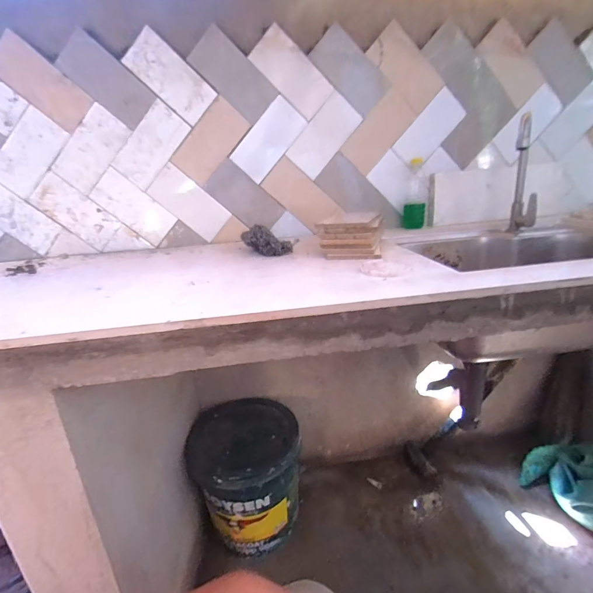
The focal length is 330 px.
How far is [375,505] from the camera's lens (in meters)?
1.057

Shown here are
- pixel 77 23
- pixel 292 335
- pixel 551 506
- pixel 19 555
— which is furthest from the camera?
pixel 551 506

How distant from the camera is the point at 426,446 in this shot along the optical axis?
48.39 inches

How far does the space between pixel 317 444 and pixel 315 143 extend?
0.961 m

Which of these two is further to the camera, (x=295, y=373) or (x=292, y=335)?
(x=295, y=373)

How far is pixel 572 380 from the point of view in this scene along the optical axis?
1.069 m

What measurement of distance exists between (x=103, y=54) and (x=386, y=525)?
1.430 m

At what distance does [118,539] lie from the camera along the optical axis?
1.793 feet

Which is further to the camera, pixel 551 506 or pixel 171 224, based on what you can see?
pixel 551 506

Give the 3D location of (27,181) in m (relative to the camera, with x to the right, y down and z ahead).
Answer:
(-0.653, -0.280, 0.811)

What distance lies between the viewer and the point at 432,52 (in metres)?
0.887

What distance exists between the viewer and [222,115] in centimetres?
82.3

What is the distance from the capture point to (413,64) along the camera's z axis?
2.775 ft

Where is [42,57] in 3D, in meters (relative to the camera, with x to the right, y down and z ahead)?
(-0.563, -0.530, 0.741)

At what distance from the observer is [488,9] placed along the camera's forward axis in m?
0.835

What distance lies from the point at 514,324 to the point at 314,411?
0.789 metres

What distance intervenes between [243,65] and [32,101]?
49.1cm

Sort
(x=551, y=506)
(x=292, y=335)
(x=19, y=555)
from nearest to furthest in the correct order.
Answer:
(x=292, y=335), (x=19, y=555), (x=551, y=506)

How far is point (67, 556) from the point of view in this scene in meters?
0.502

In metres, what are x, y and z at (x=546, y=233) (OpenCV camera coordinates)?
(0.693, -0.176, 0.928)

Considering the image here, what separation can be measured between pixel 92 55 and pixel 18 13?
146mm

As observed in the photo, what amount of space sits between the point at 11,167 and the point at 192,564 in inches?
43.45

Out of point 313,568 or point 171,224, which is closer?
point 171,224
